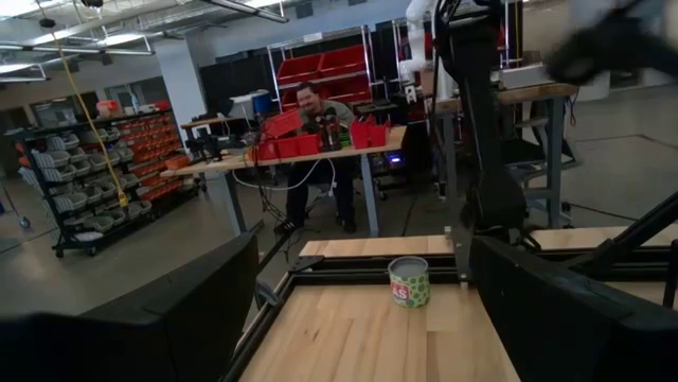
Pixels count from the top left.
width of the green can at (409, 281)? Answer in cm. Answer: Roughly 6.1 centimetres.
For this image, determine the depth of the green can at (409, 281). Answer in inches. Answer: It's roughly 20.9 inches from the lens.
